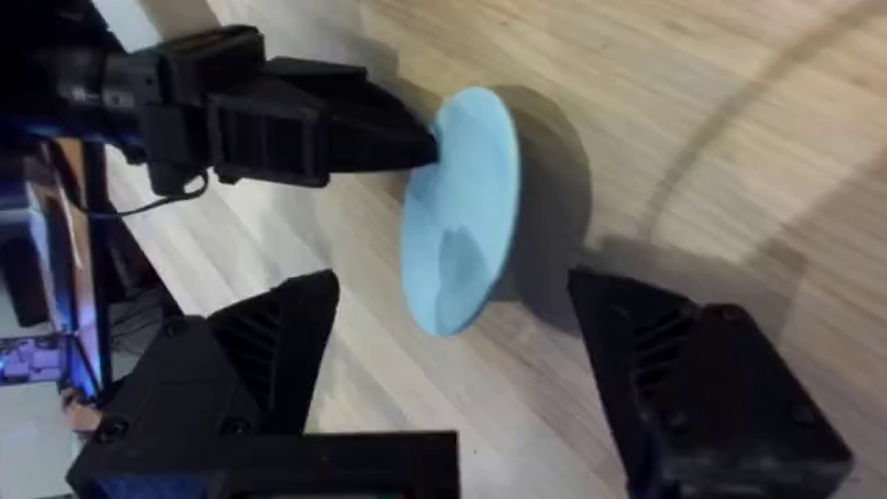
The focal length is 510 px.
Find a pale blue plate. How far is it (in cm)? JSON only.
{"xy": [463, 189], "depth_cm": 23.3}
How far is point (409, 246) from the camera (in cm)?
27.4
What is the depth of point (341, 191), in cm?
34.4
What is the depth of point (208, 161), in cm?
23.2
